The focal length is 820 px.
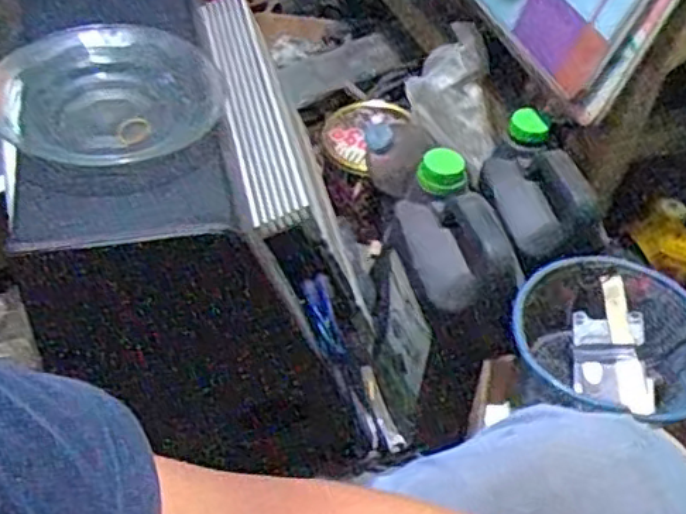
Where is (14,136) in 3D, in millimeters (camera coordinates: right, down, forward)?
(-301, -111, 743)

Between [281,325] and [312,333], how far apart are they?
0.120 feet

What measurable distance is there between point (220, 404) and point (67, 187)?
290 millimetres

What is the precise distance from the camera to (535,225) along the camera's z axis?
37.26 inches

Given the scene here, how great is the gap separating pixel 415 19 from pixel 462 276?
64.9 cm

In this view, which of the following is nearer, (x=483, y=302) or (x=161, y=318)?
(x=161, y=318)

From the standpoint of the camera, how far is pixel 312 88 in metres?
1.414

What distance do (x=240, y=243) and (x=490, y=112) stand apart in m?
0.522

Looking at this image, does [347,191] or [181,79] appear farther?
[347,191]

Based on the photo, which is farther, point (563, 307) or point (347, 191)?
point (347, 191)

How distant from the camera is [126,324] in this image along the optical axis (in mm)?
782

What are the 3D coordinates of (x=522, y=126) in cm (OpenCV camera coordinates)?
(21.6, -15.7, 98.7)

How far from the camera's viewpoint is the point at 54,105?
2.603 ft

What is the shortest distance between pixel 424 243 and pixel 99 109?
14.74 inches

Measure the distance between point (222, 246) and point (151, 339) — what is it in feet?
0.456

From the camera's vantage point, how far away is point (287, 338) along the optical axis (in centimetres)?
83.2

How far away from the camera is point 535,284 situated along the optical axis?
0.858 meters

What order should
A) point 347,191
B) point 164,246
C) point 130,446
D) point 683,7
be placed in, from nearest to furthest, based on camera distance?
point 130,446 < point 164,246 < point 683,7 < point 347,191

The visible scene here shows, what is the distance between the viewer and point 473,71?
111.7 centimetres

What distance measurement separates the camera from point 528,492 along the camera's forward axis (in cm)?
44.2

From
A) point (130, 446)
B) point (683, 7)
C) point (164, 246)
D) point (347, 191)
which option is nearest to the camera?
point (130, 446)

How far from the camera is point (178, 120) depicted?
2.633 ft

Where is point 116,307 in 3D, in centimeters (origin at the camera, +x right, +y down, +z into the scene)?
(-21.4, 4.7, 76.5)
